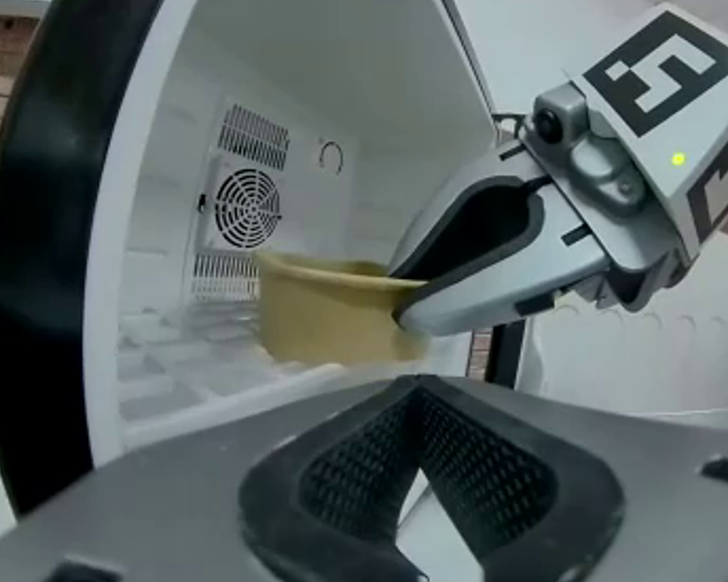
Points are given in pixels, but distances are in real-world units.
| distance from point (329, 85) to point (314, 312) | 25.3 cm. |
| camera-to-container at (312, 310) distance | 15.8 cm. |
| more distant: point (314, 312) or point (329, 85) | Point (329, 85). |
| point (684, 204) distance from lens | 7.4 cm. |
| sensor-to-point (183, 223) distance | 26.8 cm. |
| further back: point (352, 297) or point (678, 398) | Point (678, 398). |
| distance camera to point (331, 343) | 16.4 cm. |
